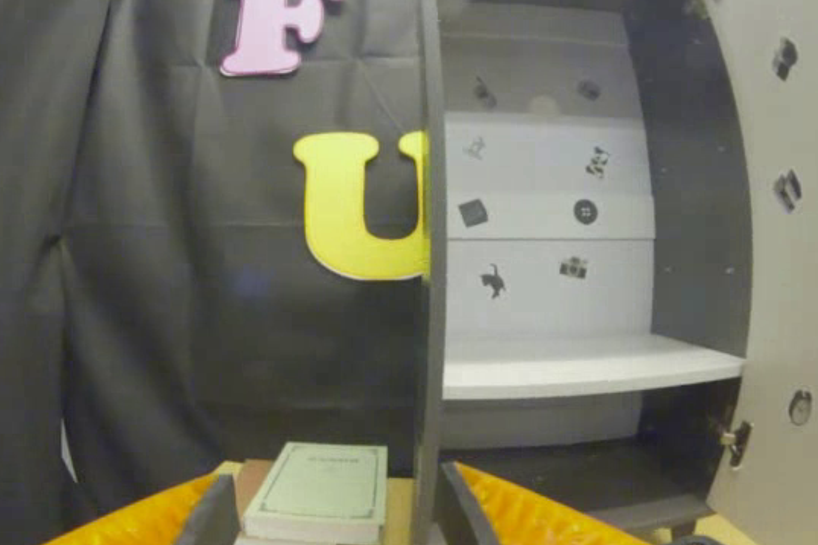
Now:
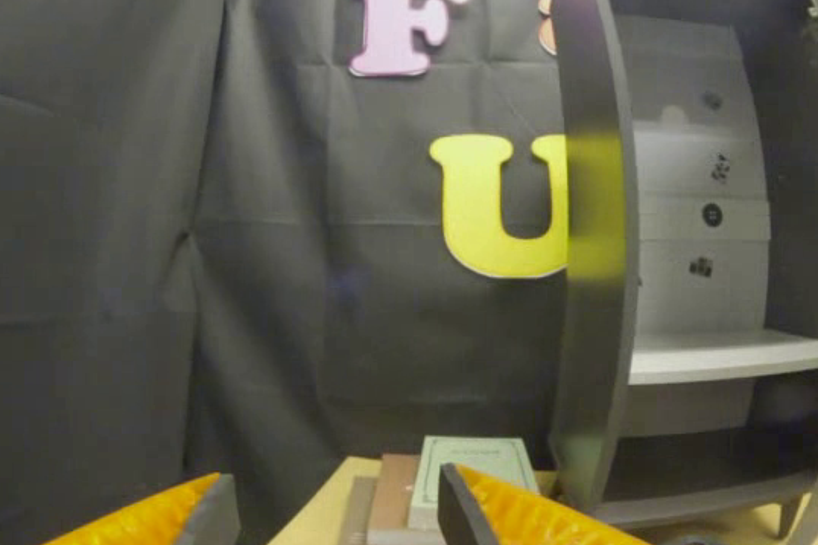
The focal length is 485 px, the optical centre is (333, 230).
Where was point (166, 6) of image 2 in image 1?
[48, 11]
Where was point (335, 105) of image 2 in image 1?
[203, 106]
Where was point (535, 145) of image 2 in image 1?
[403, 142]
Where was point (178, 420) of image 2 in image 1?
[52, 423]
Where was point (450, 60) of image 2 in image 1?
[322, 57]
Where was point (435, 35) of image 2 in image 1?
[308, 32]
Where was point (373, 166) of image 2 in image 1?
[237, 167]
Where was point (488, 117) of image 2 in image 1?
[356, 115]
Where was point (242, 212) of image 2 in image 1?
[110, 215]
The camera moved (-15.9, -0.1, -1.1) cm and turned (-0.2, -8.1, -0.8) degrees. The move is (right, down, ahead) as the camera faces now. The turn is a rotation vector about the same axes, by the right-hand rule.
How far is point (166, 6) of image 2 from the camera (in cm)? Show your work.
Match in image 1: (48, 11)
Lens distortion: too large to triangulate
Depth: about 112.4 cm
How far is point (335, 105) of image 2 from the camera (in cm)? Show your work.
Match in image 1: (203, 106)
Lens distortion: too large to triangulate
Depth: about 118.1 cm
